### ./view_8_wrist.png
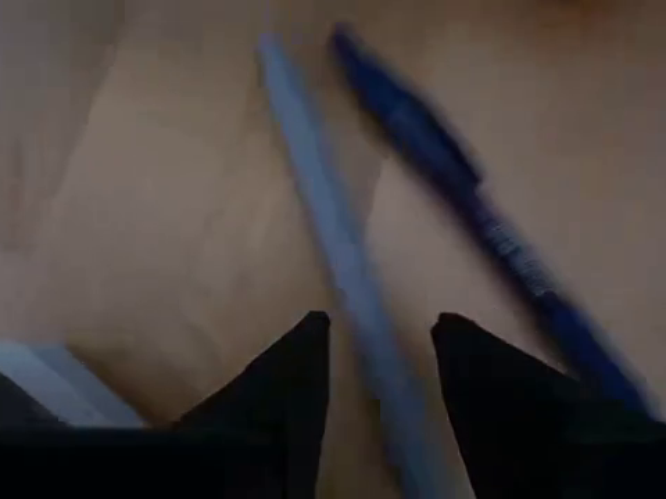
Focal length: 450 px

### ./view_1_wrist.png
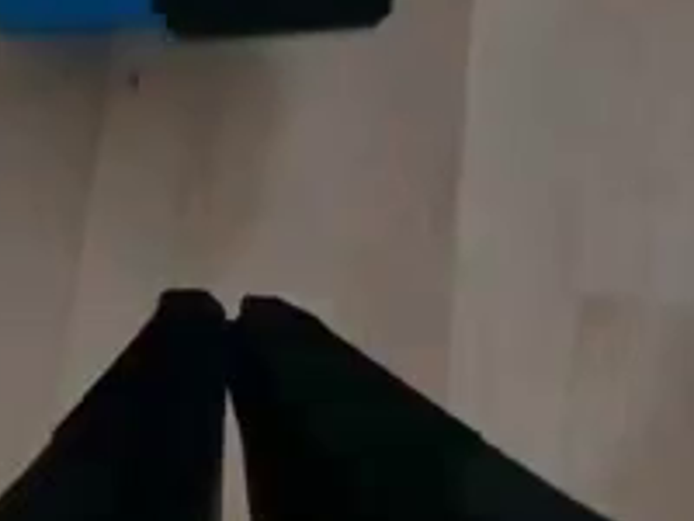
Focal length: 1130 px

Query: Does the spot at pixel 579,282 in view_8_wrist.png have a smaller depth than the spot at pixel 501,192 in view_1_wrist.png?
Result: Yes
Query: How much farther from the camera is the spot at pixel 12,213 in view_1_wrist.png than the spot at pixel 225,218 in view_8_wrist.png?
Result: 26.4 centimeters
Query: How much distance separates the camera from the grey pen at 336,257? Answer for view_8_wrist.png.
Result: About 11.6 centimeters
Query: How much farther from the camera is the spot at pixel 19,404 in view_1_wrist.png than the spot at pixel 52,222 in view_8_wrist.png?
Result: 25.2 centimeters
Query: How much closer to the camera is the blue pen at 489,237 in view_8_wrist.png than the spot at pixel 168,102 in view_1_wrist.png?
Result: 28.7 centimeters
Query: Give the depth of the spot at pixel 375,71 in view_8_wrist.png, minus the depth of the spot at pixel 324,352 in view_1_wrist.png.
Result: 3.1 centimeters
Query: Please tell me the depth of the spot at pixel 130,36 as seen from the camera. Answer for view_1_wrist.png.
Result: About 40.7 centimeters
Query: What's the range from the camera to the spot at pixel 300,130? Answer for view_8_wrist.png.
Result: About 12.1 centimeters
